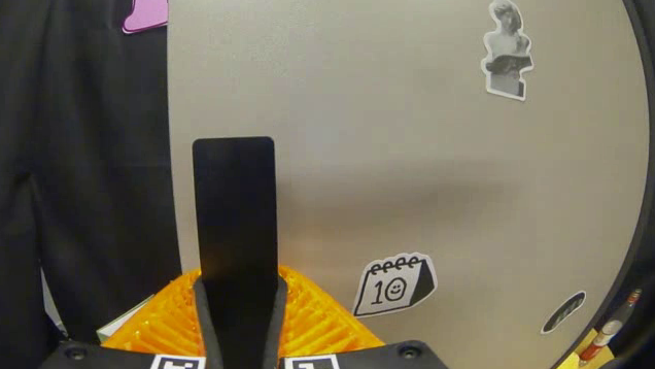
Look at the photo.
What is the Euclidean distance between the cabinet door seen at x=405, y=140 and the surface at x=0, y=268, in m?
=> 0.948 metres
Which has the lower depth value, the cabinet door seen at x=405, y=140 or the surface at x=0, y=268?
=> The cabinet door seen at x=405, y=140
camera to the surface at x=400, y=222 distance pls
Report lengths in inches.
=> 6.2 inches
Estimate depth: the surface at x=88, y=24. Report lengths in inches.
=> 25.5 inches
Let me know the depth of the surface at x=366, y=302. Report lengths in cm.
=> 16.6 centimetres
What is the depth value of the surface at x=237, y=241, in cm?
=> 11.9 centimetres
